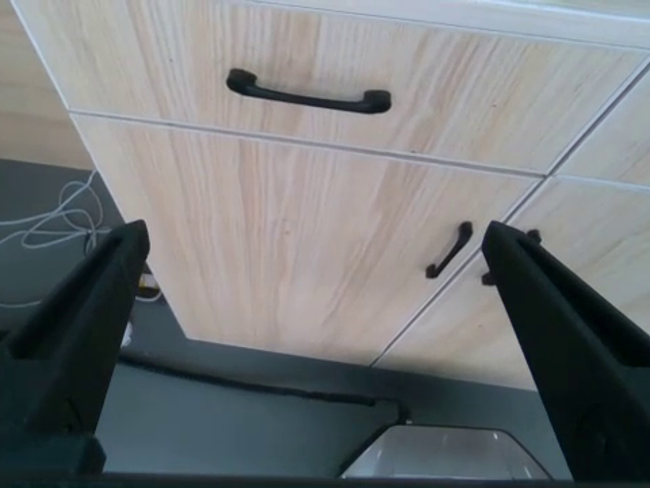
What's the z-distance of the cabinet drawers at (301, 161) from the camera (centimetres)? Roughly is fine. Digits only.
48
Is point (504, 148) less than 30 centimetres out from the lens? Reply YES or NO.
NO.
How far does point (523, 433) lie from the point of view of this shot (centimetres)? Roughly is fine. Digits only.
115
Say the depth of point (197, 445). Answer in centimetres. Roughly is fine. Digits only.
104
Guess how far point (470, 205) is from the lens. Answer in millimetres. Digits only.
526
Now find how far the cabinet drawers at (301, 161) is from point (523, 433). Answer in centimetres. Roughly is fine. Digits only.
101
